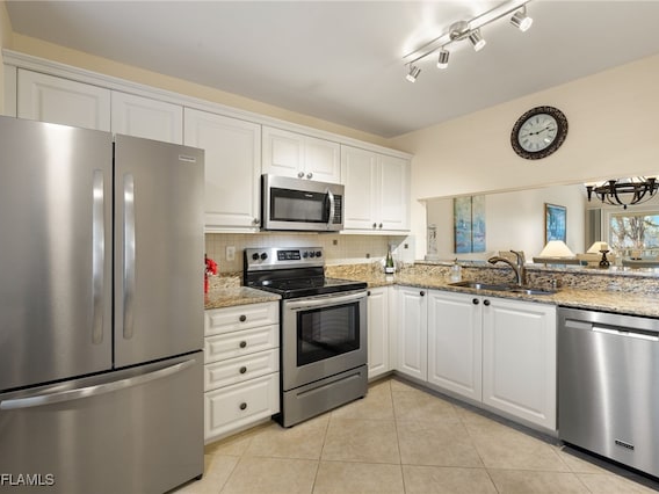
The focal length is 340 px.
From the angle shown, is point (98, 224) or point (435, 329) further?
point (435, 329)

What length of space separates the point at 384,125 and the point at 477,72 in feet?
3.95

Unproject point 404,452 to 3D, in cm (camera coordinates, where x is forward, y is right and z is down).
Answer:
(200, 45, 123)

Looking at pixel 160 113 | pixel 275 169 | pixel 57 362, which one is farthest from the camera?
pixel 275 169

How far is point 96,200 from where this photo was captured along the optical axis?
1499mm

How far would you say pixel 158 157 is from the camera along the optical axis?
167 centimetres

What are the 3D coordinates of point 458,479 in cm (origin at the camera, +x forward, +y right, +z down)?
(176, 69, 124)

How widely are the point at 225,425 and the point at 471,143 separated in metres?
2.93

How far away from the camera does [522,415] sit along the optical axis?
217 centimetres

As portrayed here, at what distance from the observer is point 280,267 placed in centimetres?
288

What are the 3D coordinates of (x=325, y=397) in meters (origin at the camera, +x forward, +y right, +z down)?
(2.47, -0.02, 1.09)

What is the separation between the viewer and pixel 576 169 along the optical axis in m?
2.35

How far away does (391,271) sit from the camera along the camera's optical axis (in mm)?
3565

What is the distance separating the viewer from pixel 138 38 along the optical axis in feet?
6.56

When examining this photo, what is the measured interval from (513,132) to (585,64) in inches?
25.5

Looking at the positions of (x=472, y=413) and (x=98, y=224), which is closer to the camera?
(x=98, y=224)

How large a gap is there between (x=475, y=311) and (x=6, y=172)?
104 inches

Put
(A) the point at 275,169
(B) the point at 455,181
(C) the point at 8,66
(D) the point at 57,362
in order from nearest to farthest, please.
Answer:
1. (D) the point at 57,362
2. (C) the point at 8,66
3. (A) the point at 275,169
4. (B) the point at 455,181

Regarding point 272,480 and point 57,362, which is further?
point 272,480

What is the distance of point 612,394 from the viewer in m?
1.77

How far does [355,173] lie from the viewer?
10.3ft

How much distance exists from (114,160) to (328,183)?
162 cm

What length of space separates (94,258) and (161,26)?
1.30 metres
